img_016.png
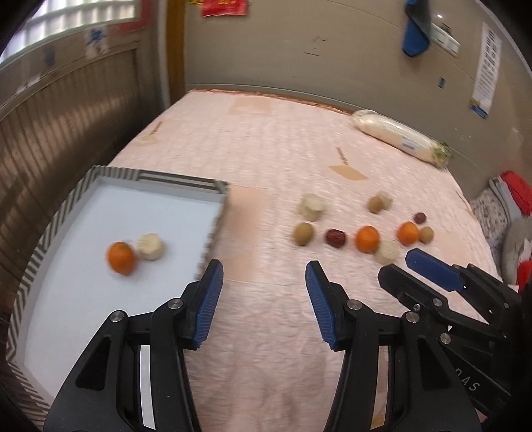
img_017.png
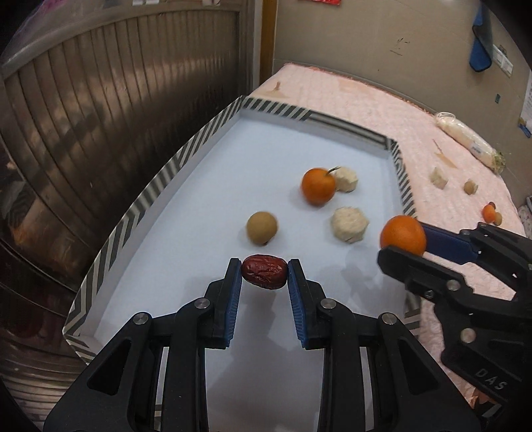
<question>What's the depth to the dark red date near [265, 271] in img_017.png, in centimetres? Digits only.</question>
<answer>11.3</answer>
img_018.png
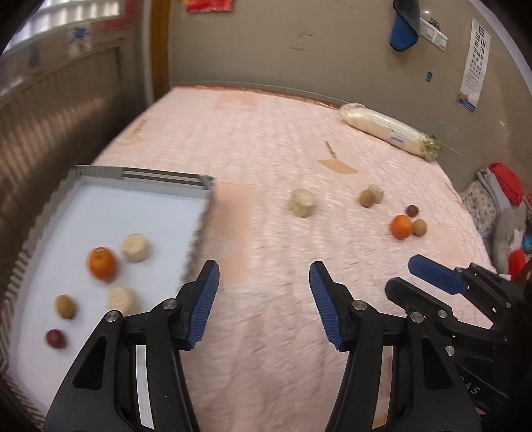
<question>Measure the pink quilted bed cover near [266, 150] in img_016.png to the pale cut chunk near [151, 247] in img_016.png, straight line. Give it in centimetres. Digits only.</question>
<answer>24.4</answer>
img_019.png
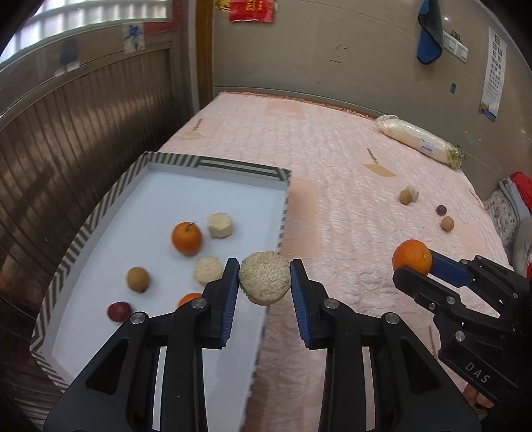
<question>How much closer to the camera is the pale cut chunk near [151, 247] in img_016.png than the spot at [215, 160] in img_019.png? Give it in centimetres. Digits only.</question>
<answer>7.9</answer>
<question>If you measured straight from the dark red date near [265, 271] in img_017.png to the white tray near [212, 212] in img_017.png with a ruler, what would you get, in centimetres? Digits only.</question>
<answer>8.5</answer>
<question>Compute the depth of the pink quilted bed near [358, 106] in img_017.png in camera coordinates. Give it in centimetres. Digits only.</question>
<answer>35.7</answer>
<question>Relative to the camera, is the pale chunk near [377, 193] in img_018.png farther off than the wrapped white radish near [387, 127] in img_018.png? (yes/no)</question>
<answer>No</answer>
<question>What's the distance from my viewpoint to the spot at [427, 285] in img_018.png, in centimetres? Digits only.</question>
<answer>19.9</answer>
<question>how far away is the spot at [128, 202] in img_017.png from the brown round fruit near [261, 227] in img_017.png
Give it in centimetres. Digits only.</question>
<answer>28.4</answer>
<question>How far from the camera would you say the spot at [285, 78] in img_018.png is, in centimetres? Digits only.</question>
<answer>61.5</answer>
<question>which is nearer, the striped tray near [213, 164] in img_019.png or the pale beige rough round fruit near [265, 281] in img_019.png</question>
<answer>pale beige rough round fruit</answer>
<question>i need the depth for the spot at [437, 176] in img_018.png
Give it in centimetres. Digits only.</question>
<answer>39.7</answer>
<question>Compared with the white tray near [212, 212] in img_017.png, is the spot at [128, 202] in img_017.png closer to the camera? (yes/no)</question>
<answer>No</answer>
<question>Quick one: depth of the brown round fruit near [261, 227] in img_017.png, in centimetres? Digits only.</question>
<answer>14.8</answer>
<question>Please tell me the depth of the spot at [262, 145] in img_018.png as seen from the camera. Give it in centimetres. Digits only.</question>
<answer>33.2</answer>
